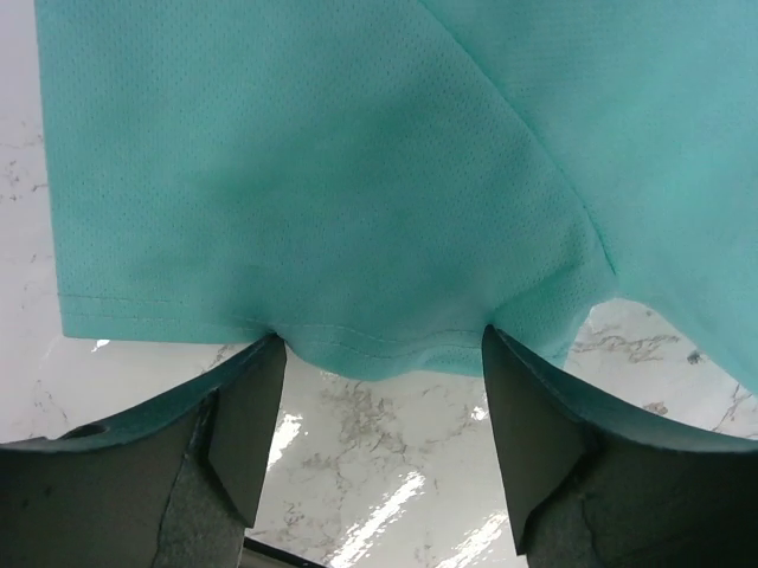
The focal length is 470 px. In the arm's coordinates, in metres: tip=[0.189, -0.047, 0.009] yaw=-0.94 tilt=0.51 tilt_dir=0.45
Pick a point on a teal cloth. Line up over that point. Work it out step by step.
Teal cloth: pixel (370, 180)
Where the gripper would land: (380, 342)
Offset right in the image ≈ -0.002 m
Offset up in the image ≈ 0.051 m
Image right, in the arm's axes = (cos(yaw), sin(yaw)) = (cos(-0.94), sin(-0.94)) = (0.590, -0.808)
Image up, in the arm's axes = (-sin(yaw), cos(yaw)) = (0.808, 0.590)
Move = offset right · image right + offset up · image up = -0.002 · (0.590, -0.808) + 0.051 · (0.808, 0.590) = (0.040, 0.032) m
Target = tip + move = (0.189, -0.047) + (0.040, 0.032) = (0.229, -0.015) m
Length of the move = √(0.040² + 0.032²) = 0.051 m
Lined up before moving (within 0.02 m)? 0.051 ≥ 0.02, so no
